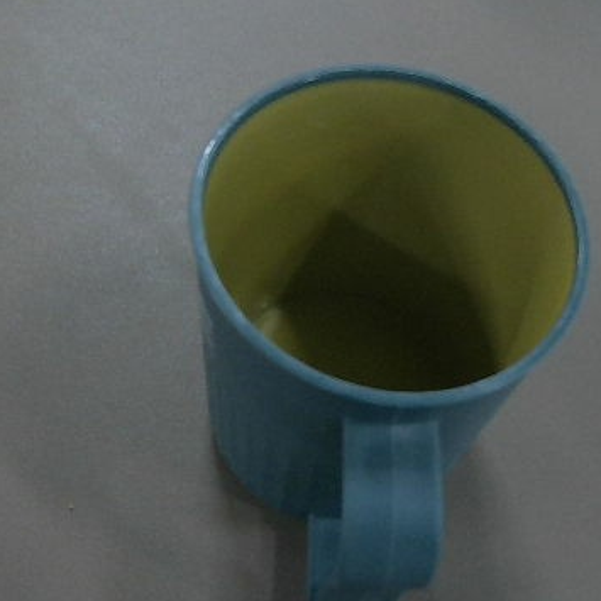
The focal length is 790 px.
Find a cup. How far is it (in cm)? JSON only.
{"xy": [390, 237], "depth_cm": 22.4}
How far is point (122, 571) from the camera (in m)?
0.201
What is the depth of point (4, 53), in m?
0.286
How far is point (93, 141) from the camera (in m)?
0.273
